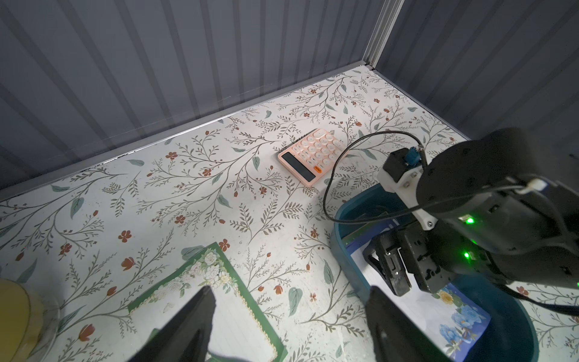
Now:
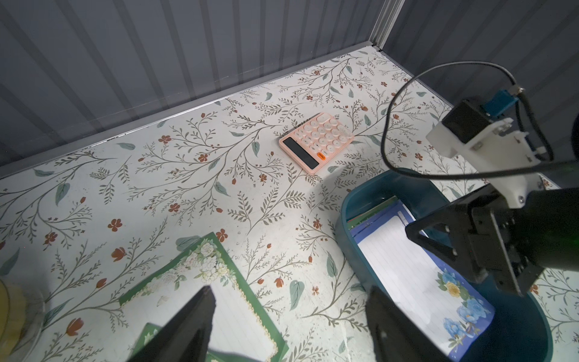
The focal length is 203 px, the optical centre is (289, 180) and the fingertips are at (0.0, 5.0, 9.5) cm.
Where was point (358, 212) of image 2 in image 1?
[353, 223]
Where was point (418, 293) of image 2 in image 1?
[412, 301]
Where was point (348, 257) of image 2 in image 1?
[342, 266]
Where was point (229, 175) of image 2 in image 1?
[231, 188]
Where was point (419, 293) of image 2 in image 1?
[412, 302]
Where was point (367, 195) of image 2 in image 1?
[362, 205]
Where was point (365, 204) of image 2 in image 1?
[360, 214]
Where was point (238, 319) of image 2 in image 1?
[240, 324]
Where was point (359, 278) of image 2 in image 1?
[353, 286]
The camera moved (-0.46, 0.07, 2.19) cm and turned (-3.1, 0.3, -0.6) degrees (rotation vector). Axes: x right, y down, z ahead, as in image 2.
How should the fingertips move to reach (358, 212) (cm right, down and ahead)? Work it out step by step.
In image 1: (353, 223)
Lens distortion: small
With the camera's turn undone = (353, 223) rotated by (3.1, -0.3, 0.6) degrees = (351, 212)
Parallax in x = 351 - 358 = -7 px, too small to triangulate
Depth by eye ≈ 32.2 cm
Right of the camera ≈ 11.0 cm
Down from the camera ≈ 4.8 cm
Offset = (right, down, depth) - fingertips = (11.0, 4.8, 32.2) - (0.0, 5.0, 9.5) = (11.0, -0.2, 22.7) cm
Between the fingers? no
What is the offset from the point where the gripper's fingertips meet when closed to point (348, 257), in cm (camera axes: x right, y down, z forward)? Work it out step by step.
In image 1: (342, 266)
Lens distortion: small
With the camera's turn undone = (342, 266) rotated by (3.1, -0.3, 0.6) degrees = (339, 254)
Parallax in x = 339 - 348 = -9 px, too small to triangulate
Depth by eye ≈ 28.0 cm
Right of the camera ≈ 8.1 cm
Down from the camera ≈ 10.0 cm
Offset = (right, down, depth) - fingertips = (8.1, 10.0, 28.0) - (0.0, 5.0, 9.5) = (8.1, 5.0, 18.5) cm
Between the fingers? no
